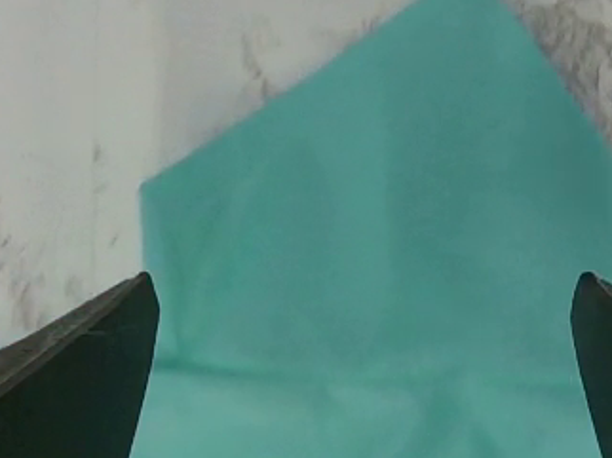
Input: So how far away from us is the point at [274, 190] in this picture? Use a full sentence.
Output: Seen from the camera, the point at [274, 190] lies at a depth of 10.1 inches.
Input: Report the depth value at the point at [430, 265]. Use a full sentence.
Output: The estimated depth of the point at [430, 265] from the camera is 9.6 inches.
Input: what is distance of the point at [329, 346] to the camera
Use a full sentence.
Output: The image puts the point at [329, 346] at a depth of 9.9 inches.
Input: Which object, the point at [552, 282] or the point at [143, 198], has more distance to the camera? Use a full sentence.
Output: Checking the point at [552, 282] against the point at [143, 198], the farther from the camera turns out to be the point at [143, 198].
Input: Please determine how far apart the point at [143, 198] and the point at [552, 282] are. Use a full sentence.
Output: As the crow flies, the point at [143, 198] to the point at [552, 282] is 5.6 inches.
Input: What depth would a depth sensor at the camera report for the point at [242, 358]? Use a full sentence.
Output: The image puts the point at [242, 358] at a depth of 10.2 inches.
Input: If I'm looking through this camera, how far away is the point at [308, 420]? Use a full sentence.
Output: Along the camera's viewing axis, the point at [308, 420] is 10.0 inches out.
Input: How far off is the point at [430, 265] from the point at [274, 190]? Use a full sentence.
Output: Going straight from the point at [274, 190] to the point at [430, 265] covers 2.3 inches.
